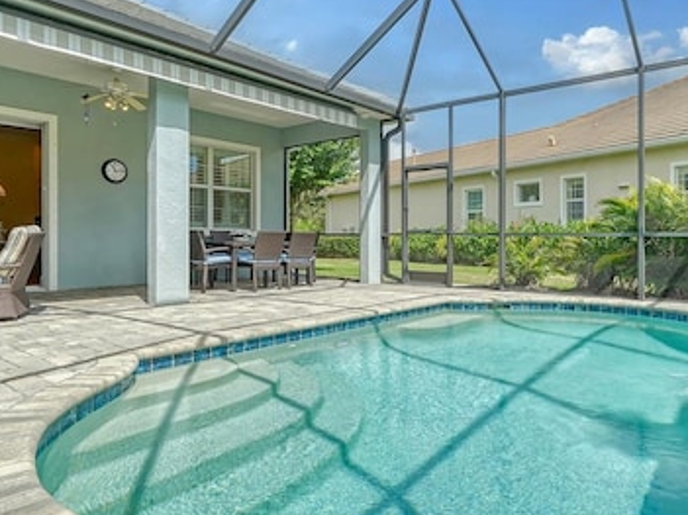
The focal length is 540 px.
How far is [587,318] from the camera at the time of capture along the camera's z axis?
6.85 meters

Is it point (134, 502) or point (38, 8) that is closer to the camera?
point (134, 502)

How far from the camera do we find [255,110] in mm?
9177

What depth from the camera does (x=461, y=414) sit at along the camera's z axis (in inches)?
142

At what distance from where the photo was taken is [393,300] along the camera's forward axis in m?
7.30

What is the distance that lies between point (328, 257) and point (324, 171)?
12.3ft

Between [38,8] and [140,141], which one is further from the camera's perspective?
[140,141]

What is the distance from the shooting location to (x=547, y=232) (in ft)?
29.1

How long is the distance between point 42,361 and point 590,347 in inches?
190

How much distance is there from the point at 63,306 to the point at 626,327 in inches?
262

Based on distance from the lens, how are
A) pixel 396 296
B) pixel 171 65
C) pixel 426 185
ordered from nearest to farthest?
pixel 171 65 < pixel 396 296 < pixel 426 185

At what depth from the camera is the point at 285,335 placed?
5308 millimetres

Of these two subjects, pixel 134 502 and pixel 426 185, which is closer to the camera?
pixel 134 502

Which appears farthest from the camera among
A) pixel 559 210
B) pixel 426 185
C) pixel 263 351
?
pixel 426 185

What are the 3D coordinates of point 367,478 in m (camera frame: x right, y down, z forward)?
(0.14, 1.11, 2.78)

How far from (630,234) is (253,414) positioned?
20.1ft

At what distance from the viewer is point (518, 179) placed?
41.2 feet

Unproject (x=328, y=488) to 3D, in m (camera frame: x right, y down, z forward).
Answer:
(-0.06, 1.11, 2.68)

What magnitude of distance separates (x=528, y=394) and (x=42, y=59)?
21.8 ft

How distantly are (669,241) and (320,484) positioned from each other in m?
6.97

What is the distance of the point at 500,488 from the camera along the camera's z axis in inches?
103

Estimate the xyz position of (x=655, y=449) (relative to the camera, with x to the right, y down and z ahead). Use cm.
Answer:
(184, 113, 302)

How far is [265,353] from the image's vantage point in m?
5.07
